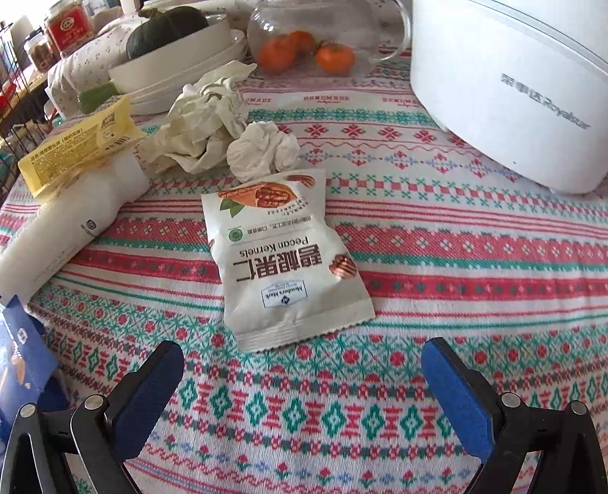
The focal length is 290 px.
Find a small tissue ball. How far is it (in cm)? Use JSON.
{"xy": [262, 150], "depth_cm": 16.6}
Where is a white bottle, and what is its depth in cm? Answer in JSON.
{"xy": [72, 224], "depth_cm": 14.5}
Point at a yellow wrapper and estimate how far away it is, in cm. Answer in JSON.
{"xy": [76, 152], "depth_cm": 13.6}
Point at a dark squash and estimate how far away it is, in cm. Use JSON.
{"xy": [167, 34], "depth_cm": 20.2}
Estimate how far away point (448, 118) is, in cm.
17.2
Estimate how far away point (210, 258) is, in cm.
15.7
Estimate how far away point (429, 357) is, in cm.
8.5
